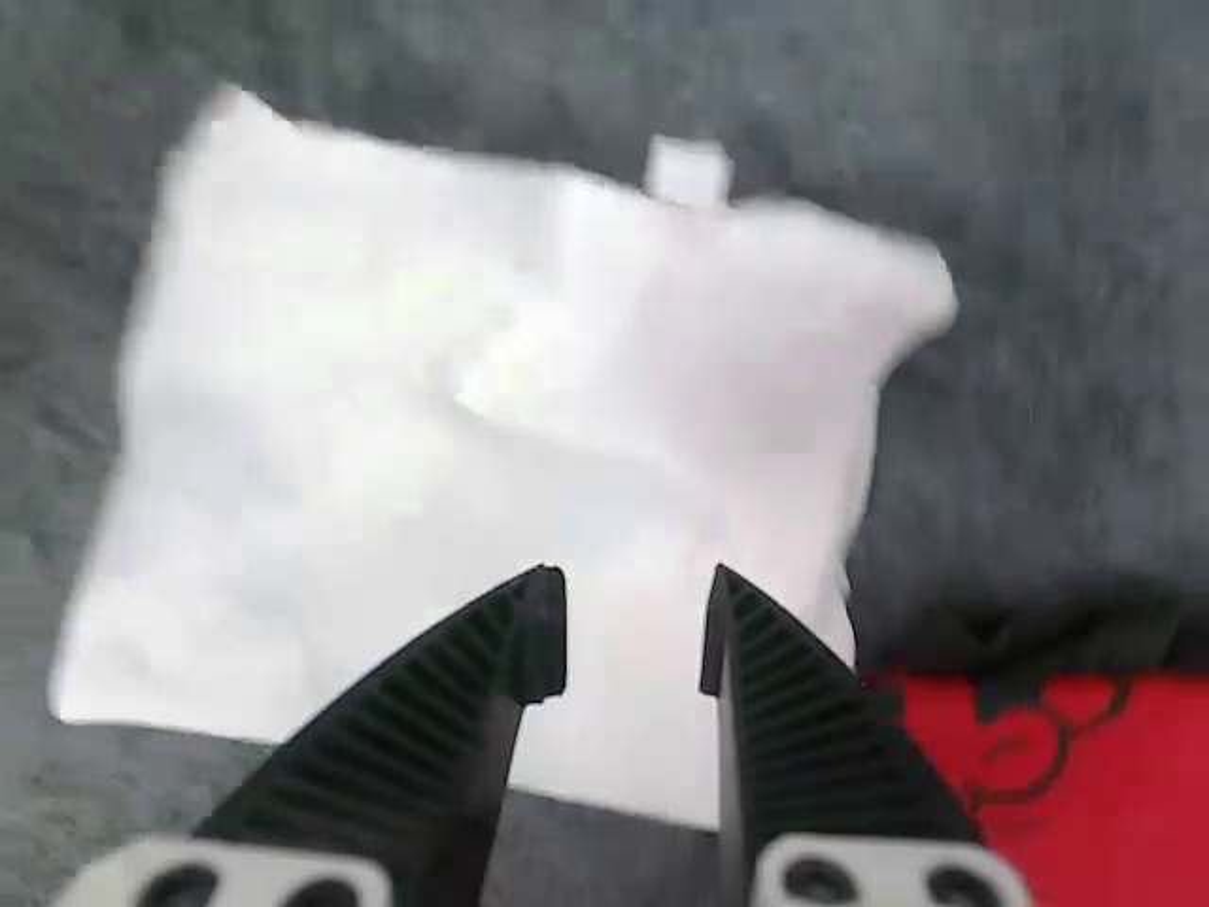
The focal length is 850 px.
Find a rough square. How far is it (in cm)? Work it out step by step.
Pixel: (475, 418)
Endpoints: (118, 389), (859, 513)
Apparent size = sqrt((859 - 118)^2 + (513 - 389)^2) = 751 px
True size ≈ 17.7 cm
Depth = focal length * true size / apparent size = 850 * 17.7 / 751 = 20.0 cm
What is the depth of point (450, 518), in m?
0.207
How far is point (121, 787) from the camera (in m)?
0.216
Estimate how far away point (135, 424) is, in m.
0.195
